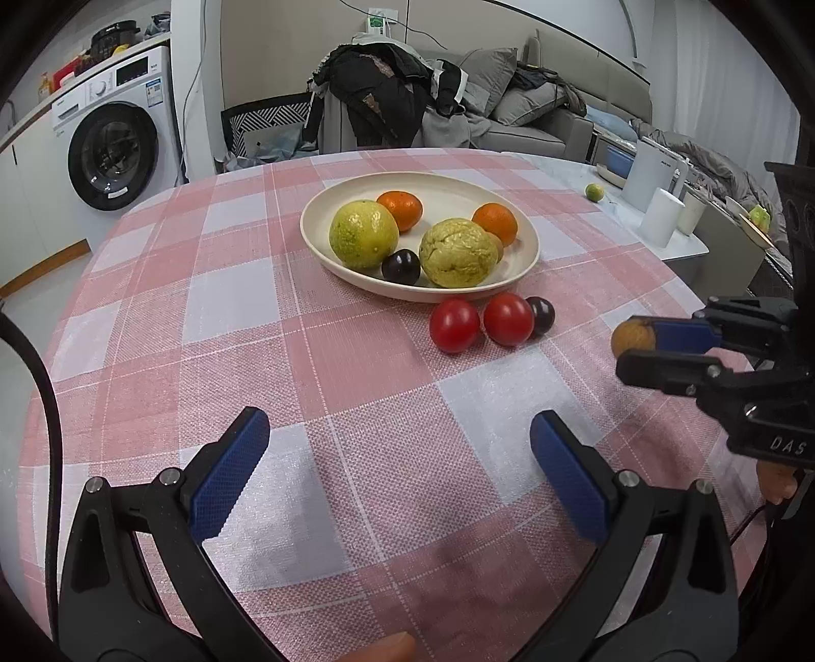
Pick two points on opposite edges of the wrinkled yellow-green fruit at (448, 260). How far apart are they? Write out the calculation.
Physical size ≈ 4.6 cm
Endpoints: (430, 279), (481, 228)
Size in the image = sqrt((481 - 430)^2 + (279 - 228)^2) = 72 px
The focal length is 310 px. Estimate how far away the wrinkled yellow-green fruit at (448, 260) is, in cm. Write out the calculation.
Distance = focal length * physical size / size in the image = 310 * 4.6 / 72 = 19.8 cm
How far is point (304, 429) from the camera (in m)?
0.14
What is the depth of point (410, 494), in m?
0.12
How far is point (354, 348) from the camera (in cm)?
18.0
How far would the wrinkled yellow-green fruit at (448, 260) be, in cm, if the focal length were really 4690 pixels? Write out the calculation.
Distance = focal length * physical size / size in the image = 4690 * 4.6 / 72 = 299.6 cm
